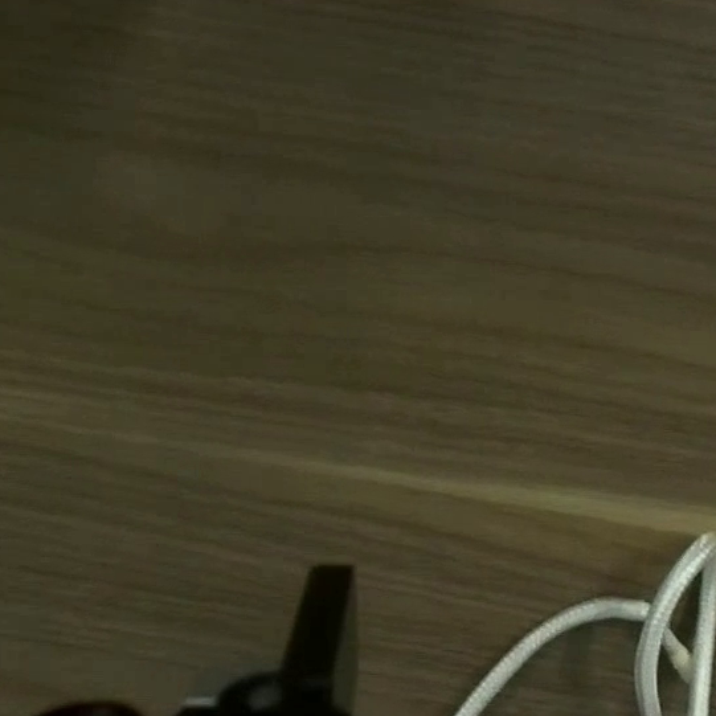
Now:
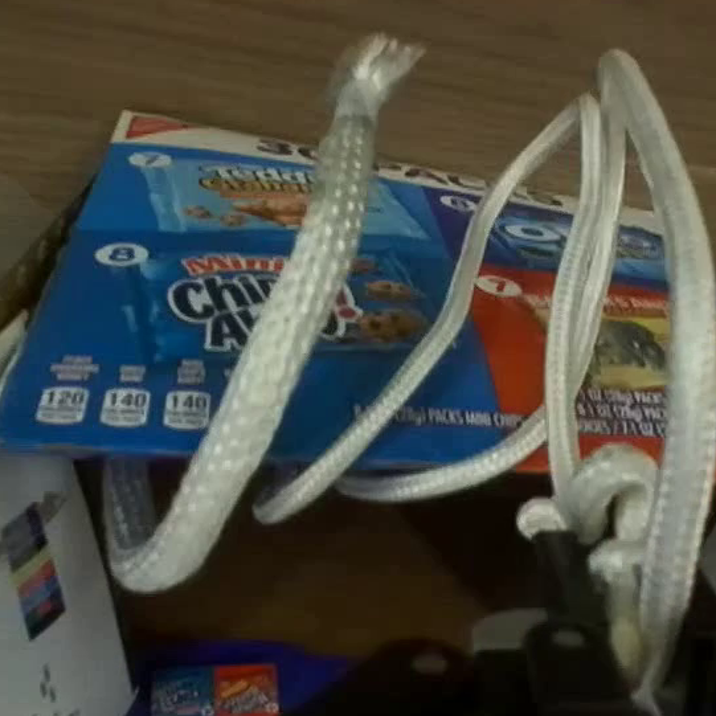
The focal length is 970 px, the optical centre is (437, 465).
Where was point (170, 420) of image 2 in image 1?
out of view
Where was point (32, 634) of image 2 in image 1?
out of view
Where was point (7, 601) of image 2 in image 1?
out of view
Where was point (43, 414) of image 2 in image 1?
out of view
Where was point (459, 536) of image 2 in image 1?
out of view
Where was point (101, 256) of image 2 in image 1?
out of view
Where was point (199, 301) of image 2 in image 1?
out of view
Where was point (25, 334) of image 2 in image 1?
out of view
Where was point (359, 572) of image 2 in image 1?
out of view
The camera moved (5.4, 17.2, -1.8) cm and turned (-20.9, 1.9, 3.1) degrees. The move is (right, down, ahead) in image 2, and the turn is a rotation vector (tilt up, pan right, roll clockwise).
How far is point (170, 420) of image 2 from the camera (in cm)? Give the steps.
In image 1: out of view, so can't triangulate
Depth ≈ 22.5 cm
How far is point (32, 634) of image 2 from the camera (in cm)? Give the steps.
In image 1: out of view, so can't triangulate
Depth ≈ 28.2 cm
